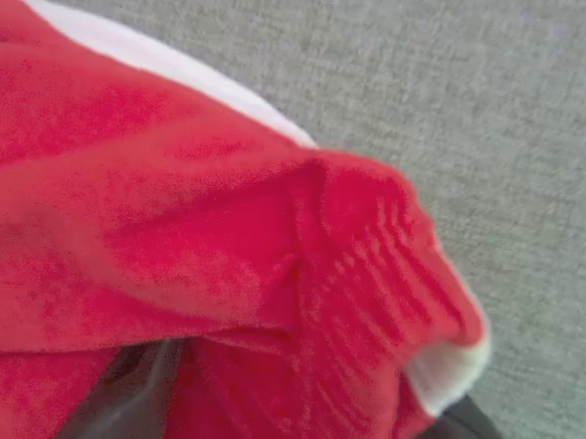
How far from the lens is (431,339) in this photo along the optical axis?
8.3 cm

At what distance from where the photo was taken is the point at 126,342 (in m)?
0.094

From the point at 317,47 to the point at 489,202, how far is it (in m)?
0.044

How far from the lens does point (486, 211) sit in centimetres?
9.4

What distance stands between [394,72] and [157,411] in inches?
3.05

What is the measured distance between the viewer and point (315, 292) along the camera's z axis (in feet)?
0.291

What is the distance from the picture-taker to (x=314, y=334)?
0.287ft

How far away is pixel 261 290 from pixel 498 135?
0.052m

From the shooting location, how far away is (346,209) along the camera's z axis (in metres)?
0.091

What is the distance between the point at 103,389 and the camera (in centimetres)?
8.2

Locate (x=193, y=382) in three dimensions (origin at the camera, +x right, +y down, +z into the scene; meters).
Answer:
(-0.020, 0.034, 0.099)

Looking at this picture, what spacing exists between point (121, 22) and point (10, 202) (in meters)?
0.044

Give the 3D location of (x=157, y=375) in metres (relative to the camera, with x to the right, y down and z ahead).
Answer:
(-0.025, 0.029, 0.088)

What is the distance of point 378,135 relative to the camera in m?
0.098

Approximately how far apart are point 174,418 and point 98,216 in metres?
0.045

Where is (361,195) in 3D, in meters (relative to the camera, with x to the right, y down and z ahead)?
(0.012, -0.004, 0.091)

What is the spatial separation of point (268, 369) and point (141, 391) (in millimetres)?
24

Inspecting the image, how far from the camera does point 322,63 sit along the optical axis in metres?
0.100
